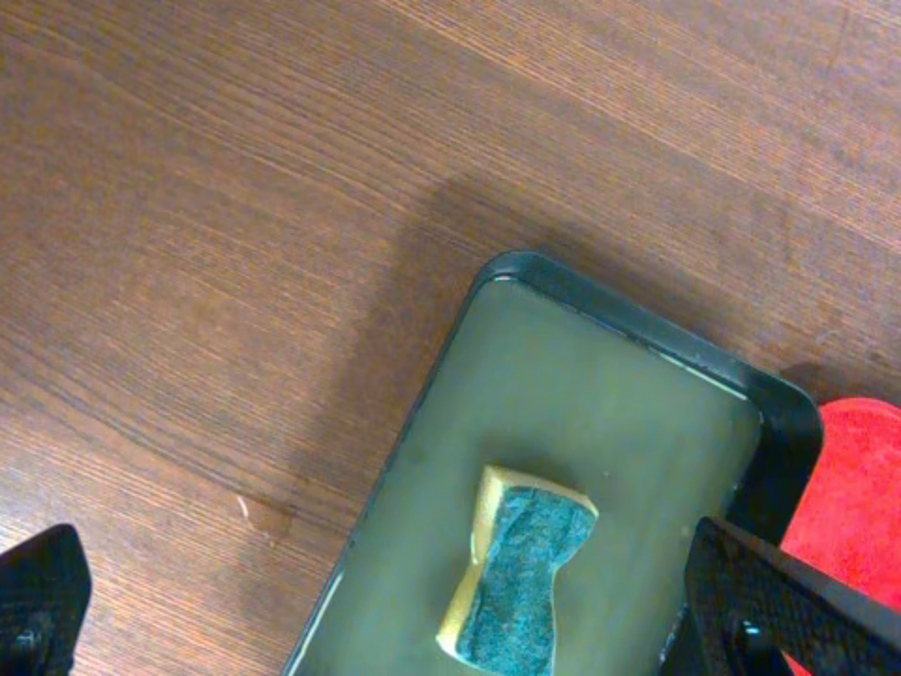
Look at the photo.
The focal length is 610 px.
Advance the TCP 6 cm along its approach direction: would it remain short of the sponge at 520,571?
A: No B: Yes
B
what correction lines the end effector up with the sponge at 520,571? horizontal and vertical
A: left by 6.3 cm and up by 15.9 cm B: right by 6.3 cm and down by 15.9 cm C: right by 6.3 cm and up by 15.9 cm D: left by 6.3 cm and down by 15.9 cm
B
